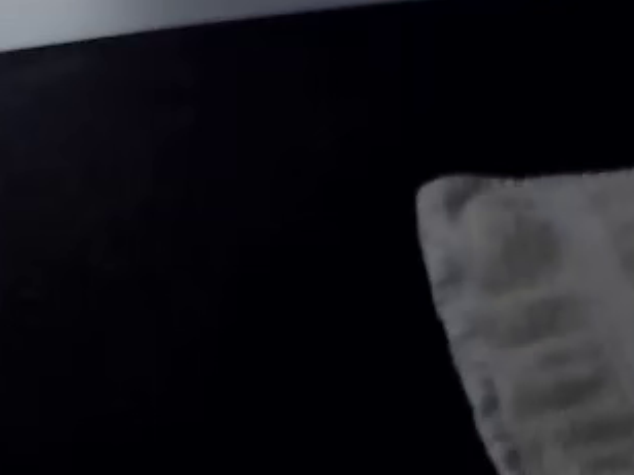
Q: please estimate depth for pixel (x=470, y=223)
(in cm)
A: 56.0 centimeters
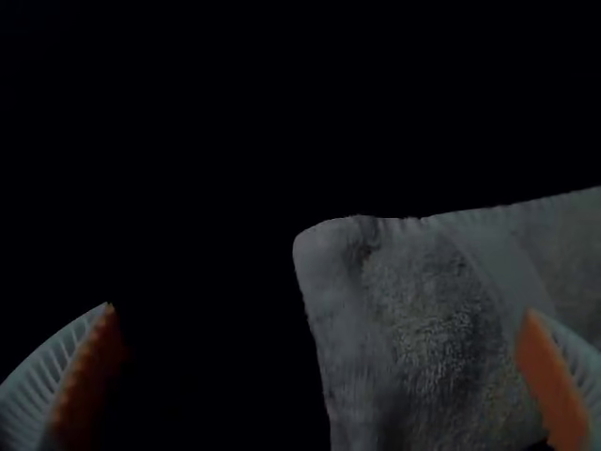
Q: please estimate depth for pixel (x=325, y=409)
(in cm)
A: 17.1 centimeters
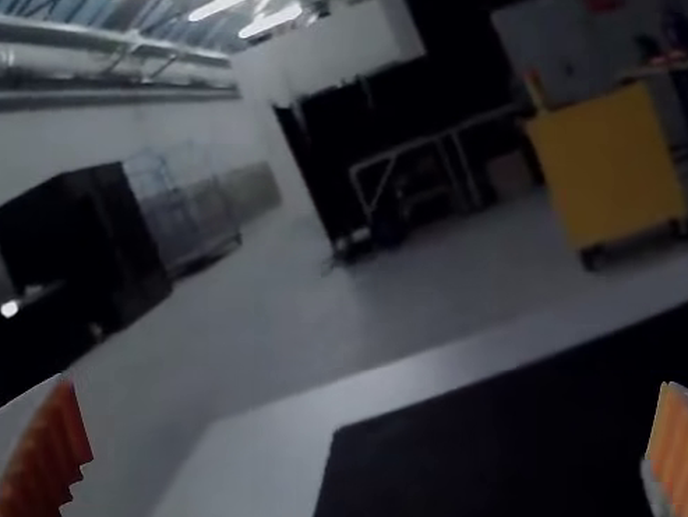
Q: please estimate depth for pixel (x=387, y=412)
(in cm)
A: 94.9 centimeters
